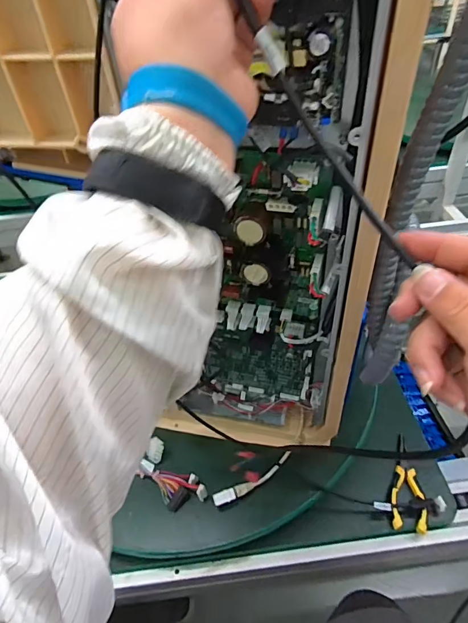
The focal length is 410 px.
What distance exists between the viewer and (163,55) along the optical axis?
0.674 ft

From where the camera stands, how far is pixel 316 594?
99.0 cm

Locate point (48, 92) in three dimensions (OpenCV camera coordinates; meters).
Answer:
(-0.177, -0.210, 0.394)

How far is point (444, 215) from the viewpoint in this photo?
137.6cm

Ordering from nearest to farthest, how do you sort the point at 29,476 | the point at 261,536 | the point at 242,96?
the point at 29,476 < the point at 242,96 < the point at 261,536

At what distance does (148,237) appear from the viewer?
0.613 ft

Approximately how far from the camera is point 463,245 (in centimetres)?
23.8

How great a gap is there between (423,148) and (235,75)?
0.193 metres

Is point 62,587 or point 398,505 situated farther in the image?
point 398,505

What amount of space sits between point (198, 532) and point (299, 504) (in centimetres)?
15.7

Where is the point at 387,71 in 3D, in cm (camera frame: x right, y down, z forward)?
(10.6, -16.6, 28.4)

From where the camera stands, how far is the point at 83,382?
0.624ft

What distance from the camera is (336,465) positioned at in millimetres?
647

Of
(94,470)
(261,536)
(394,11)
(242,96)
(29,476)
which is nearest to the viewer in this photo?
(29,476)

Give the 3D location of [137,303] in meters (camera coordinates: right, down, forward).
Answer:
(-0.045, -0.004, 0.193)

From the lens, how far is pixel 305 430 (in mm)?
648

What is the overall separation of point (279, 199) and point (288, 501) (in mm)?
452

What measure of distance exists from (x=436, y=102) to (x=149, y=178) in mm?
244

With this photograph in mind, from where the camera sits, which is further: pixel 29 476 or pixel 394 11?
pixel 394 11

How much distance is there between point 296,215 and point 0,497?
1.115 feet

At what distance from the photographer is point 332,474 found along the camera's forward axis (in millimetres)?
641

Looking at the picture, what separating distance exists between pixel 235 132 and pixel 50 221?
0.110 m

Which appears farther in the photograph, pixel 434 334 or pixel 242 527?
pixel 242 527
